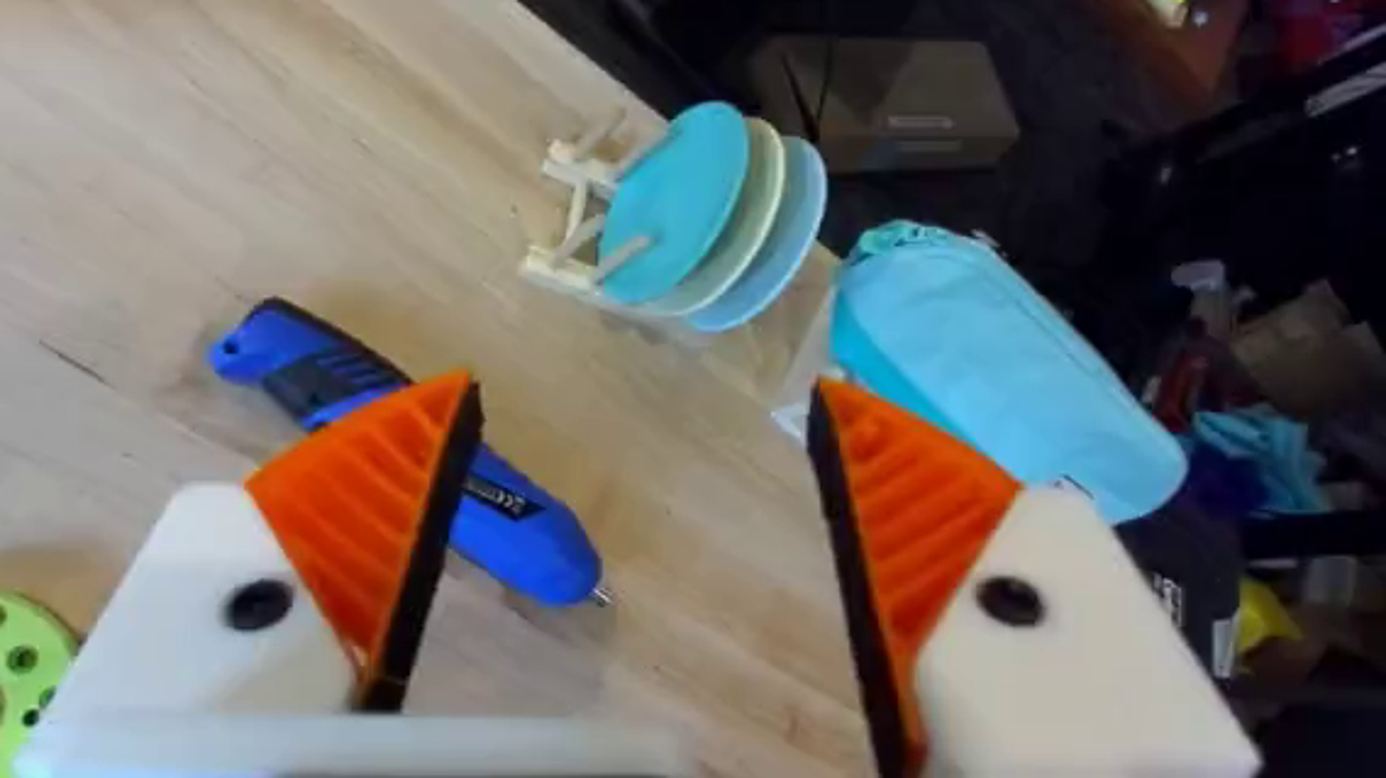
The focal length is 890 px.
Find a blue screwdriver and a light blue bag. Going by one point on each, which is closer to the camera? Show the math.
Blue screwdriver: pixel (289, 354), depth ≈ 38.8 cm
Light blue bag: pixel (955, 340), depth ≈ 48.0 cm
Depths: 38.8 < 48.0
Closer: blue screwdriver
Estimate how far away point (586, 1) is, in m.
1.64
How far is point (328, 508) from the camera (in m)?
0.14
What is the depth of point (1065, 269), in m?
2.19
